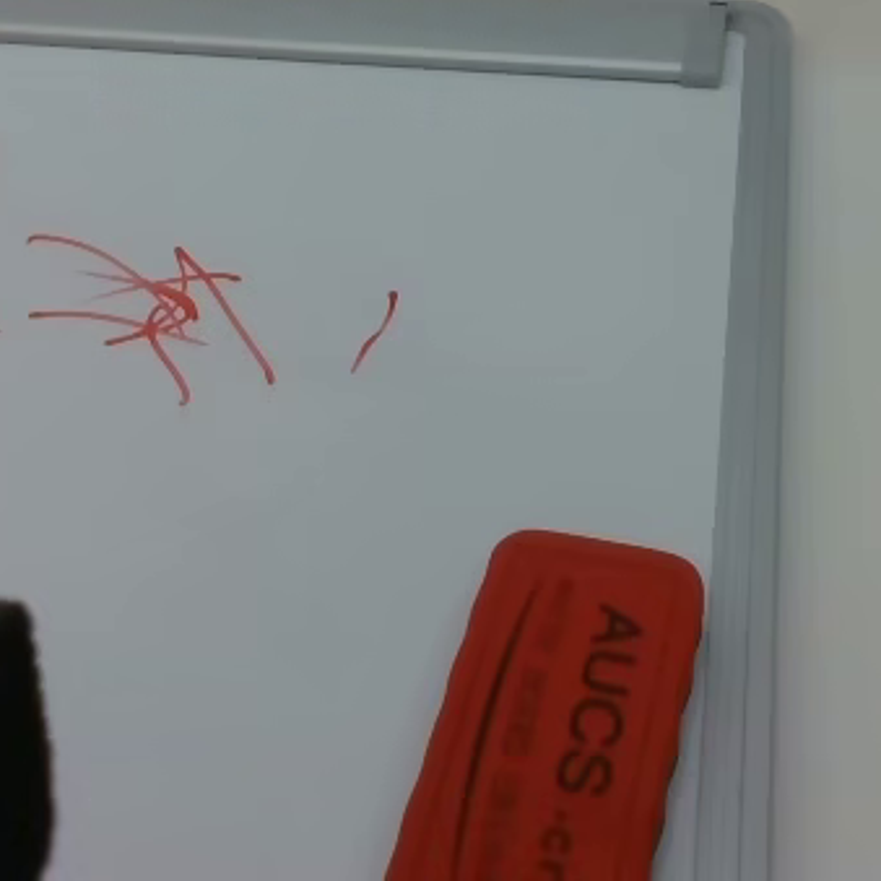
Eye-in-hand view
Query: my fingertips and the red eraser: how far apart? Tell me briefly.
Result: About 276 millimetres straight-line.
